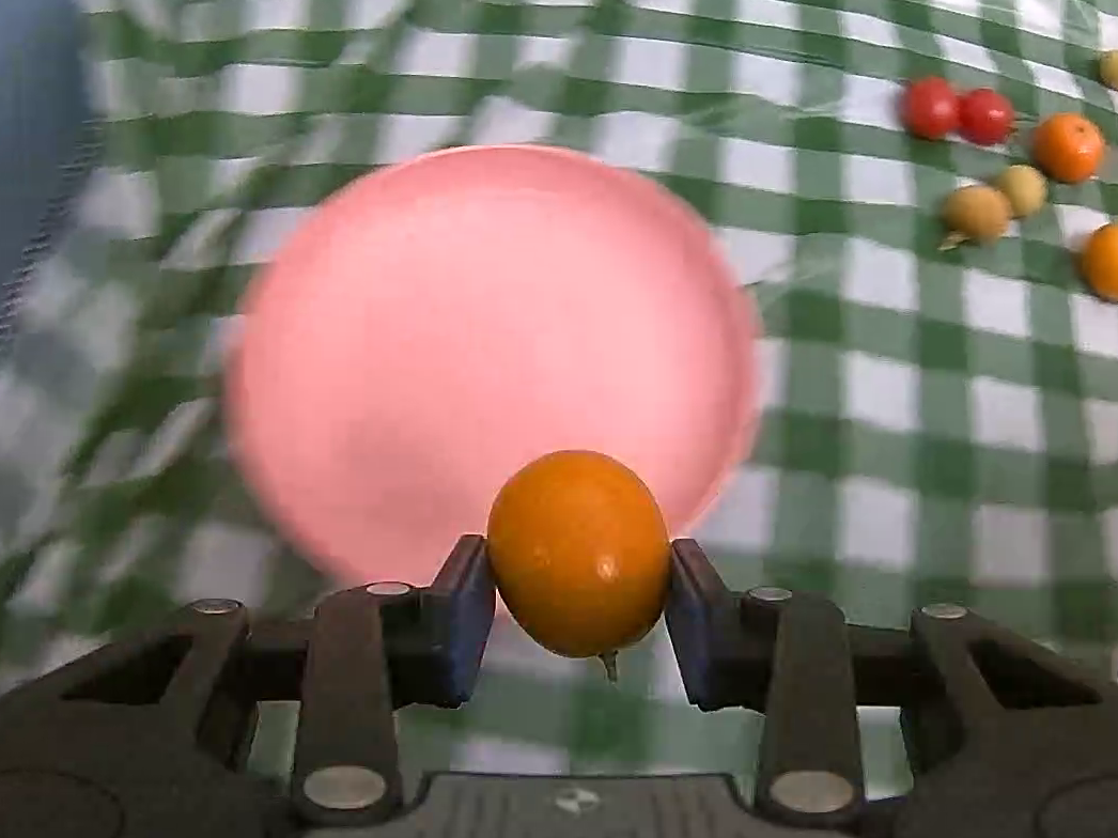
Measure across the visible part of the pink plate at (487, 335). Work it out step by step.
Real size ≈ 20.4 cm
Edge pixels: (228, 403), (753, 306)
Size in pixels = √((753 − 228)² + (403 − 306)²) = 534 px
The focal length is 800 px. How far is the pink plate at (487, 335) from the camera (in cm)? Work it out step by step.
Distance from the camera = focal length × real size ÷ size in pixels = 800 × 20.4 ÷ 534 = 30.6 cm
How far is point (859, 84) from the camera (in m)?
0.395
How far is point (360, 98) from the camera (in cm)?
38.0
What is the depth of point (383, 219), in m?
0.331
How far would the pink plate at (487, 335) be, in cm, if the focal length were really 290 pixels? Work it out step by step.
Distance from the camera = focal length × real size ÷ size in pixels = 290 × 20.4 ÷ 534 = 11.1 cm
